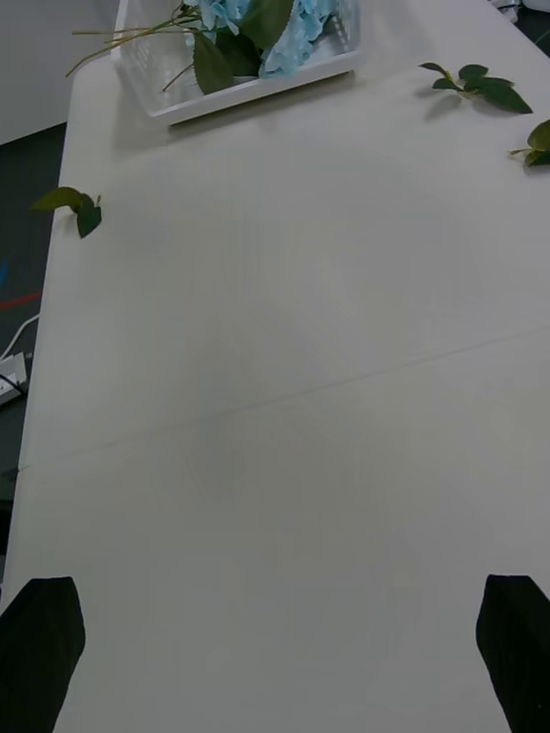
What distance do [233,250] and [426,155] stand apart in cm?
26.7

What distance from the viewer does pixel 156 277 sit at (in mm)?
558

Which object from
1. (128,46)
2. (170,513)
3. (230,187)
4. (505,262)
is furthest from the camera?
(128,46)

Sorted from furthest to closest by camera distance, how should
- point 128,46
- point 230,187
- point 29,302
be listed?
1. point 29,302
2. point 128,46
3. point 230,187

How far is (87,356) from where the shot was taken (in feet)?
1.703

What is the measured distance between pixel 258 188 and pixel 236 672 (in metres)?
0.535

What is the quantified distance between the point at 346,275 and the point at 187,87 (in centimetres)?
51.6

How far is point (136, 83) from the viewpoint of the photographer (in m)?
0.674

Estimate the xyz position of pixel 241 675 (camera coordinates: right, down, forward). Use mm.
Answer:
(-21, 226, 327)

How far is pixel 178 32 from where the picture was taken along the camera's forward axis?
31.05 inches

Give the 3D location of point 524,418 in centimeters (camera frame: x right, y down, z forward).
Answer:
(21.0, 4.2, 36.9)

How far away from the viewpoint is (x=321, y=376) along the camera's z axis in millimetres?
433

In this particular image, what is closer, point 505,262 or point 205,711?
point 205,711

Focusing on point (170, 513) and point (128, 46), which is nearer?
point (170, 513)

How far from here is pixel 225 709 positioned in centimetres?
31.9

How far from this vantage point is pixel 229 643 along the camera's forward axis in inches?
13.35

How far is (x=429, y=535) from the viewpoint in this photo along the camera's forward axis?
34.3 cm

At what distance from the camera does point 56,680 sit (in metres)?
0.086

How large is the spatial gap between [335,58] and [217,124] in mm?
195

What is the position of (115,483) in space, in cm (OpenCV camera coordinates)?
(-14.7, 11.1, 42.9)

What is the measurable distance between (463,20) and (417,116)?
0.794 feet

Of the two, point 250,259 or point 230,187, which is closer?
point 250,259

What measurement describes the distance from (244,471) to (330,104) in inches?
21.64
